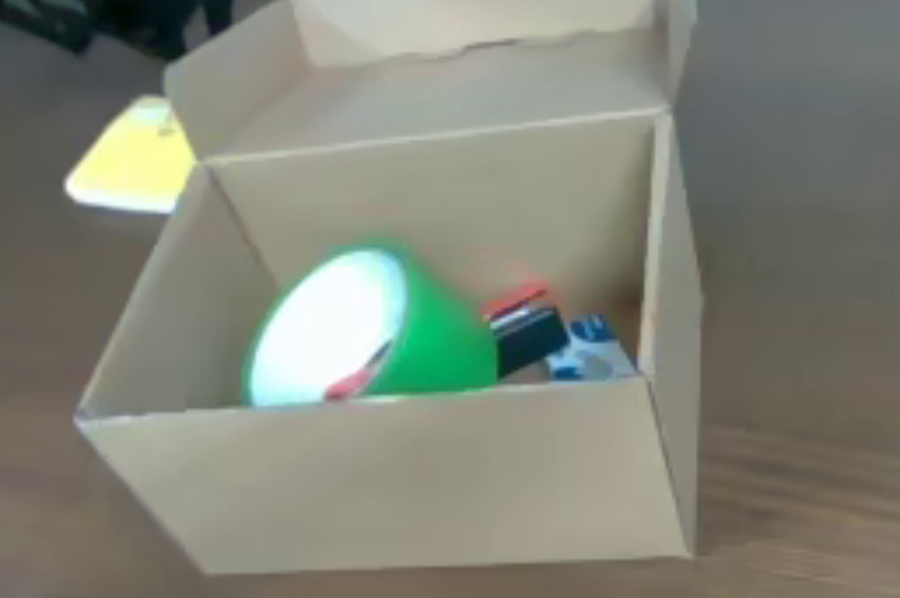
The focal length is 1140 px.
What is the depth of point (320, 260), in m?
0.493
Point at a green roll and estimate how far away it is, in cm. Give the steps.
Position in the image: (372, 312)
Endpoints: (259, 331), (479, 312)
Span in pixels = √((479 − 259)² + (331 − 312)²) = 221 px
Real span ≈ 8.4 cm
Depth = focal length × real span ÷ span in pixels = 1140 × 8.4 ÷ 221 = 43.3 cm
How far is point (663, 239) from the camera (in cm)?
37.7
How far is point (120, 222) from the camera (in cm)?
61.8
